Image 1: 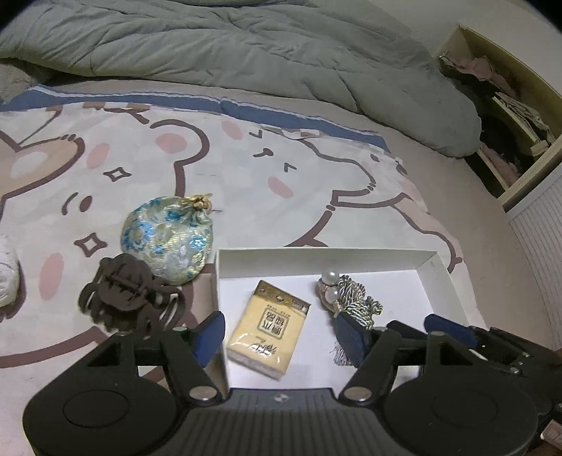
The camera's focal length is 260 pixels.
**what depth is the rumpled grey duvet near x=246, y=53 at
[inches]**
It's about 19 in away.

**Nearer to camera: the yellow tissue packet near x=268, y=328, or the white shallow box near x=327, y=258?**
The yellow tissue packet sits closer.

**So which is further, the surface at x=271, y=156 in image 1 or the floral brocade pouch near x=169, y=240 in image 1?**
I'd go with the surface at x=271, y=156 in image 1.

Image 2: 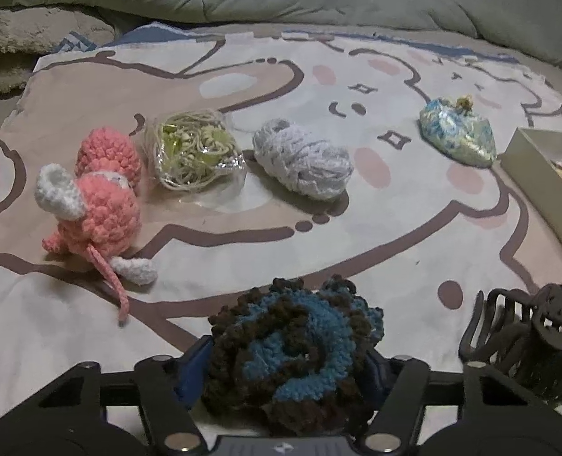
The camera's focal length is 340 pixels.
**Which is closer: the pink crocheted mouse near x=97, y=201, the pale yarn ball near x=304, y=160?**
The nearer one is the pink crocheted mouse.

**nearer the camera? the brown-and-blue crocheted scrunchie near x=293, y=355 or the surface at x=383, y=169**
The brown-and-blue crocheted scrunchie near x=293, y=355 is in front.

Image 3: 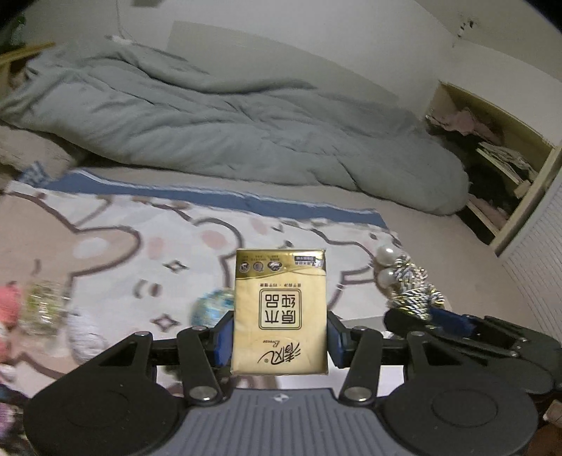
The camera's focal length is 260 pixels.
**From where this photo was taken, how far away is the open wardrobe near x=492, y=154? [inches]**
36 in, roughly.

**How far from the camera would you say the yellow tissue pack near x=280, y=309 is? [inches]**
The camera is 5 in from the yellow tissue pack near x=280, y=309.

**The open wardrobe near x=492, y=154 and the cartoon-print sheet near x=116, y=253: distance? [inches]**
Around 59 in, point to point.

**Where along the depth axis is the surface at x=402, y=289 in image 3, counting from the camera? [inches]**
Around 7 in.

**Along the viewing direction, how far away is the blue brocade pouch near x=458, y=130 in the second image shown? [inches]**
It's 12 in away.

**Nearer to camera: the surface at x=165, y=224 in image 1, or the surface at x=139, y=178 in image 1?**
The surface at x=165, y=224 in image 1.

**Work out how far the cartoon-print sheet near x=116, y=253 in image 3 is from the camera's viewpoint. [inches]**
Estimated at 14 in.

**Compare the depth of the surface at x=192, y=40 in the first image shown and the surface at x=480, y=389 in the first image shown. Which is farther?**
It's the surface at x=192, y=40 in the first image shown.

